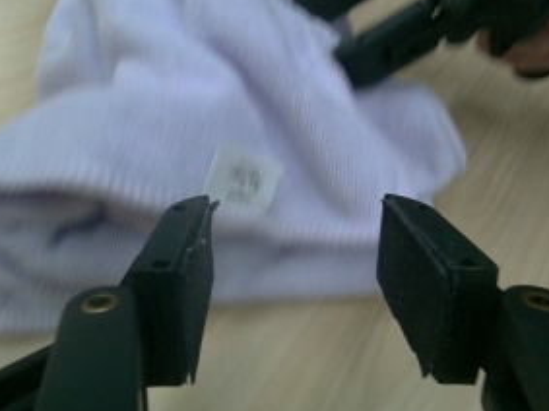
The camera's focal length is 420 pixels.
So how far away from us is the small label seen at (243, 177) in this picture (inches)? 6.1 inches
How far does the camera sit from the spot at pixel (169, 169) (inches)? 5.4 inches
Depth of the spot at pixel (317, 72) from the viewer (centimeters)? 17.0 centimeters
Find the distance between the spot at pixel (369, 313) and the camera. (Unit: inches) 7.3 inches
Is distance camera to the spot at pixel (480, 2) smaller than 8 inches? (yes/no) yes
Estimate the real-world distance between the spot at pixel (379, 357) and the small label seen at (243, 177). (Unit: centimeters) 9.4 centimeters
